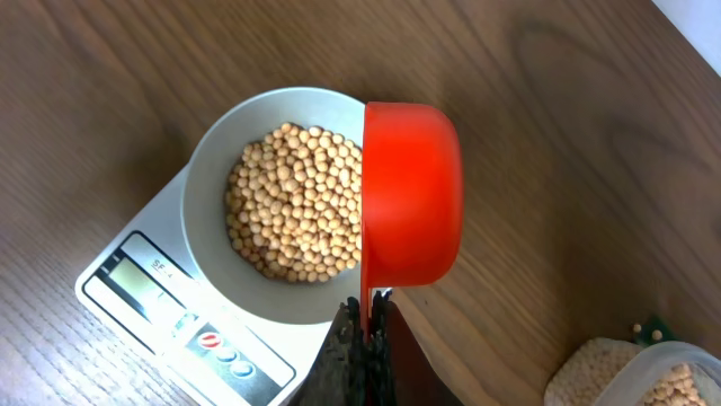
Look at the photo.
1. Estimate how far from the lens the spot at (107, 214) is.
24.7 cm.
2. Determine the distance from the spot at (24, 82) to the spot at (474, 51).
31.7 cm.
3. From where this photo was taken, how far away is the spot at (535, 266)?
28.8 cm.
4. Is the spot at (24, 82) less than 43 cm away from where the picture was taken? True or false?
True.
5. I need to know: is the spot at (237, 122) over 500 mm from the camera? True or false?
False.
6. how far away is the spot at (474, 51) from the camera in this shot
28.2 cm.
